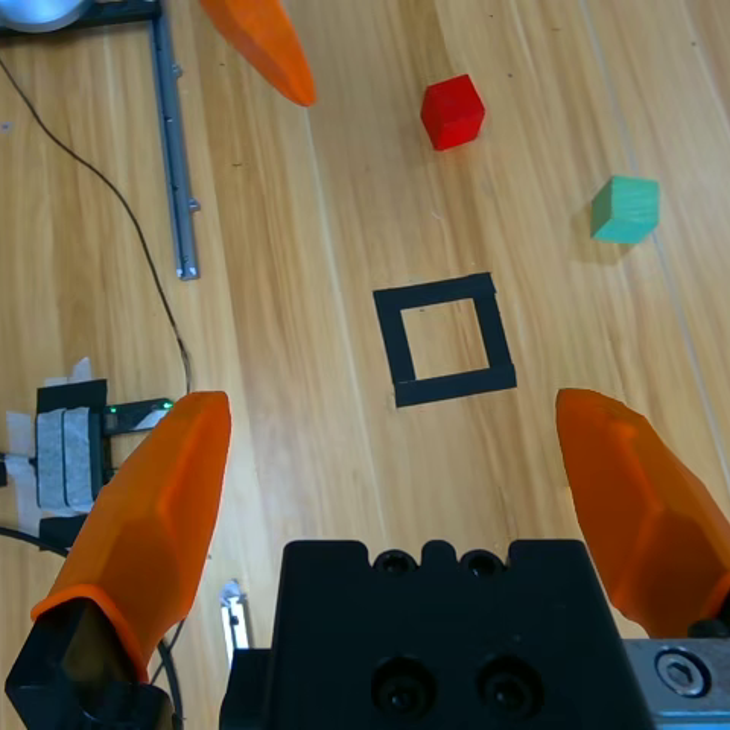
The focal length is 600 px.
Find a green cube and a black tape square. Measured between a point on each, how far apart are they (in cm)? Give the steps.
Green cube: at (625, 204), depth ≈ 48.8 cm
Black tape square: at (412, 391), depth ≈ 49.0 cm
Offset across the image ≈ 23.4 cm
Depth offset = 49.0 - 48.8 = 0.2 cm
Total distance = sqrt(offset across the image^2 + depth offset^2) = sqrt(23.4^2 + 0.2^2) = 23.4 cm
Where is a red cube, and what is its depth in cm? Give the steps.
Location: (453, 110)
Opposite edges: (440, 83), (464, 142)
Apparent size = sqrt((464 - 440)^2 + (142 - 83)^2) = 64 px
Real size ≈ 5.3 cm
Distance = focal length * real size / apparent size = 600 * 5.3 / 64 = 49.7 cm
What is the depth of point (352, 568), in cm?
8.0
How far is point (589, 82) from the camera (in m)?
0.557
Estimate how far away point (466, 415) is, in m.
0.487
